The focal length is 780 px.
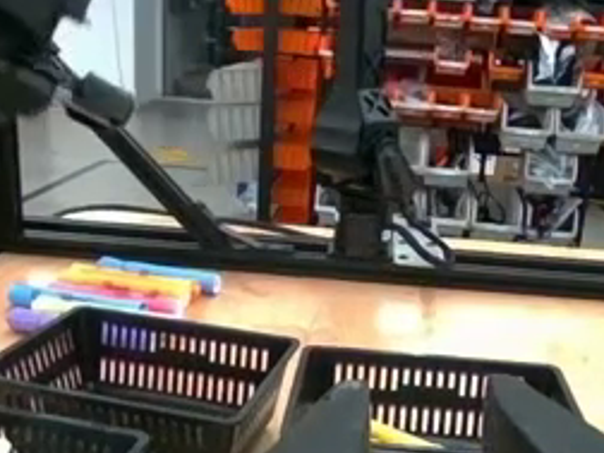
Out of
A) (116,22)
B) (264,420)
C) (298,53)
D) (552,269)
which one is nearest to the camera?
(264,420)

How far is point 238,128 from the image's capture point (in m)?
2.623

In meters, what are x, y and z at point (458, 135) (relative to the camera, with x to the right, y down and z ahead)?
(0.455, -0.260, 2.244)

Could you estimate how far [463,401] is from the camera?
1.502 feet

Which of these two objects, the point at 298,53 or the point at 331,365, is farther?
the point at 298,53

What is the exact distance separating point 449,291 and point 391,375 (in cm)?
27.6

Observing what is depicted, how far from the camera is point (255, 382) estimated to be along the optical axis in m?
0.478

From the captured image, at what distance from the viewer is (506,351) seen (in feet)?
1.984

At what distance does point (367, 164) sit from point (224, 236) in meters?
0.157

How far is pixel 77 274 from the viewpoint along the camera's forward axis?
69.0cm

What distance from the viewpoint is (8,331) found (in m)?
0.600

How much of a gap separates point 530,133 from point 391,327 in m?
1.633

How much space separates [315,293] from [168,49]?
12.798ft

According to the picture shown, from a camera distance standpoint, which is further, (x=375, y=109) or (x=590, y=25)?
(x=590, y=25)

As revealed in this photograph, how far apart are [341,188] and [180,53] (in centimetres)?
383.3

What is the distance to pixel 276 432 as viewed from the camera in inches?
17.66

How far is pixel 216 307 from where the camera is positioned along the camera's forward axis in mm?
667

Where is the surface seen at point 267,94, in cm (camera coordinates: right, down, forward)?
(-10.5, -41.6, 252.7)

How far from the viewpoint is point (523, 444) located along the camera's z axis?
83 millimetres

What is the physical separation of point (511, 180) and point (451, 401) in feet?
6.036

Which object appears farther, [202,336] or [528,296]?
[528,296]

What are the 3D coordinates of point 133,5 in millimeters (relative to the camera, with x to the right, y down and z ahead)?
(-897, -1175, 4306)

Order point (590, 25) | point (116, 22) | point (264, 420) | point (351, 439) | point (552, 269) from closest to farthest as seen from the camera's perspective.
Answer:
point (351, 439) < point (264, 420) < point (552, 269) < point (590, 25) < point (116, 22)
